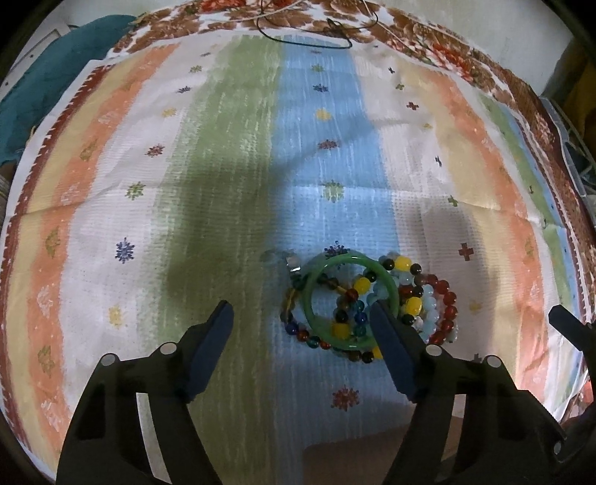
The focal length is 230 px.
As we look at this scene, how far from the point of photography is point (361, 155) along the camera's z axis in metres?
0.219

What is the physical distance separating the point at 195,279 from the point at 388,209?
178mm

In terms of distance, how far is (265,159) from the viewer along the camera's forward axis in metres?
0.206

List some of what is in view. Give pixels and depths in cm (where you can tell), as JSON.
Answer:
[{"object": "striped cloth", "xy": [224, 168], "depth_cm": 19.7}, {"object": "green bangle", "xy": [348, 300]}]

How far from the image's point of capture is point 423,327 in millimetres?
159

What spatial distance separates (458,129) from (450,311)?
305mm

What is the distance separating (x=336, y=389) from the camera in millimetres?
148

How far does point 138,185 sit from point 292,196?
155 mm

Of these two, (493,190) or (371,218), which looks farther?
(493,190)

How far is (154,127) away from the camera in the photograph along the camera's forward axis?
20.4 centimetres

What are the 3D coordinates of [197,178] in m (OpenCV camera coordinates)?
(-0.096, -0.063, 0.190)

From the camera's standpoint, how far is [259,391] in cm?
13.9

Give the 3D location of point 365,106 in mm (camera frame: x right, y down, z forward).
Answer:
(84, -184, 254)

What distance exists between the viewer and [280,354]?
0.152 metres

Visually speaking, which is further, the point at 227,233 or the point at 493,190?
the point at 493,190

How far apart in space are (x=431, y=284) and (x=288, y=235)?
13.3 cm

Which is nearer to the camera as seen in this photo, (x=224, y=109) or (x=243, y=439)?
(x=243, y=439)

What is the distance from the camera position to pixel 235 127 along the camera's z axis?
0.214 metres
